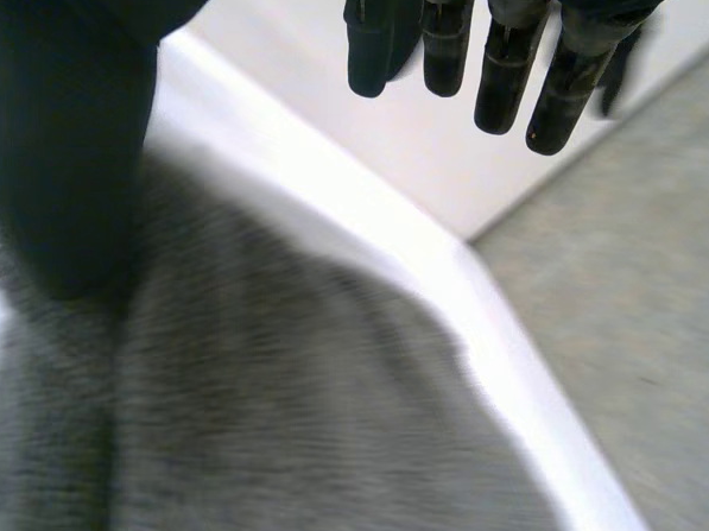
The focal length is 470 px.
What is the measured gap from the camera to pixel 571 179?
77.1 cm

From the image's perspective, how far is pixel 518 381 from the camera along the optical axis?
1.740ft

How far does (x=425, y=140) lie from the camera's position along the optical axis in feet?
2.217

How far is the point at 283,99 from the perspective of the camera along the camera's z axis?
0.578 metres

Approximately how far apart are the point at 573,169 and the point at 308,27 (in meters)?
0.498

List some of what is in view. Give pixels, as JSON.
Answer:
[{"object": "towel", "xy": [273, 428]}]

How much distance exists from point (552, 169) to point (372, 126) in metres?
0.342

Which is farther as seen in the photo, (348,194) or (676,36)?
(676,36)

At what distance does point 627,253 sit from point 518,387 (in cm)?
29.5

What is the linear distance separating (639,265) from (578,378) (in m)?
0.177

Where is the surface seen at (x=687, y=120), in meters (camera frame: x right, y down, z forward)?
(0.485, -0.212, 0.675)

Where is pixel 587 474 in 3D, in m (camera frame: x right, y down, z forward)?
(0.248, 0.222, 0.498)

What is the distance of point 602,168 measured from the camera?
0.739m

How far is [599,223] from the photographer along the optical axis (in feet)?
2.324

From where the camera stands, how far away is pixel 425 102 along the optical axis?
633 millimetres

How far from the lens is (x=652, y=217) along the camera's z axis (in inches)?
25.87

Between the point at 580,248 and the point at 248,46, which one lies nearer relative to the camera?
the point at 248,46
